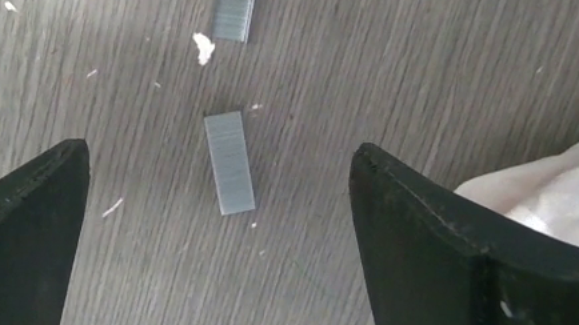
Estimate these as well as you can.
**Question:** Distance from the end of the fingers to the strip at pixel (223, 125), please. (in meters) Answer in a sentence.
**Answer:** The strip at pixel (223, 125) sits 0.042 m from the gripper's fingertips.

